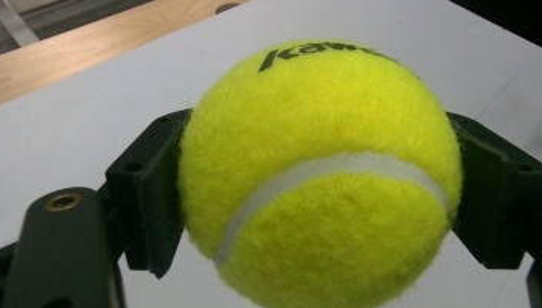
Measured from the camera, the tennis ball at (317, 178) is 6 cm away.
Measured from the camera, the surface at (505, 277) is 24 cm away.
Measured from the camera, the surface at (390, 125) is 7 cm away.
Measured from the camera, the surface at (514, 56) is 41 cm away.
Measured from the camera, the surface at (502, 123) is 34 cm away.
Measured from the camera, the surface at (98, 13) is 154 cm away.
